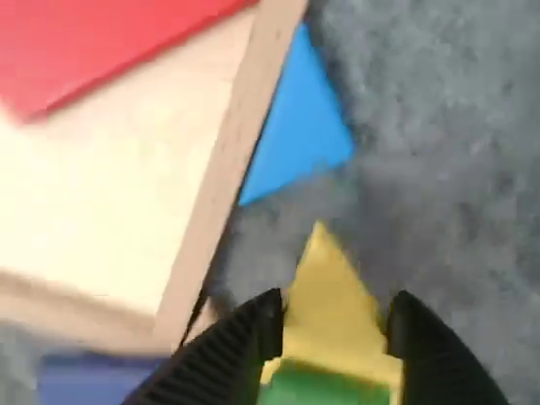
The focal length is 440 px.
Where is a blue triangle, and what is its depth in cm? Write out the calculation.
Location: (297, 146)
Edge pixels: (268, 113), (353, 142)
Apparent span = √((353 − 268)² + (142 − 113)²) = 90 px
True span ≈ 2.3 cm
Depth = focal length × true span / apparent span = 440 × 2.3 / 90 = 11.2 cm
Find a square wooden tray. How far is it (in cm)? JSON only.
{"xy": [236, 174], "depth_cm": 11.6}
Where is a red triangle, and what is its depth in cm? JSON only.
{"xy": [97, 39], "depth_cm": 10.1}
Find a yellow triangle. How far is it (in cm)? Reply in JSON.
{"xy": [331, 312], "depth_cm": 13.1}
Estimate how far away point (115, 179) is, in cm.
12.2
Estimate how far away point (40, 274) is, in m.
0.131
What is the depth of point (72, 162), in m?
0.120
